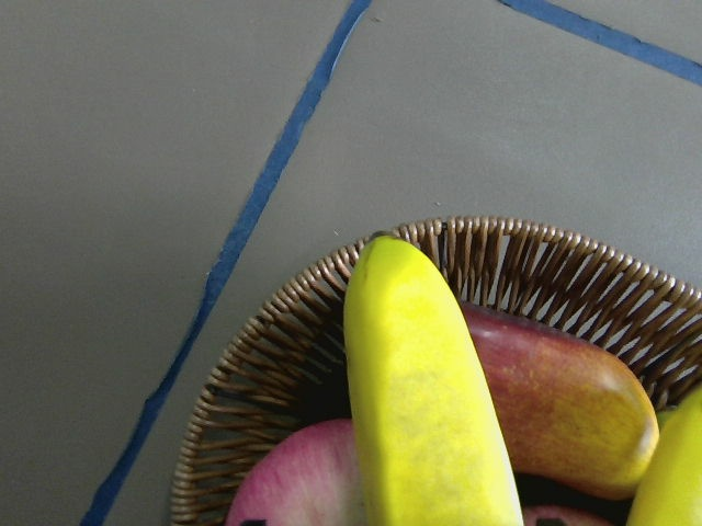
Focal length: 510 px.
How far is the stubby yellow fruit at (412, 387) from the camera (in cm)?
14.1
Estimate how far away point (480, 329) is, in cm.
17.8
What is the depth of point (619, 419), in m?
0.171
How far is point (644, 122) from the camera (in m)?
0.243
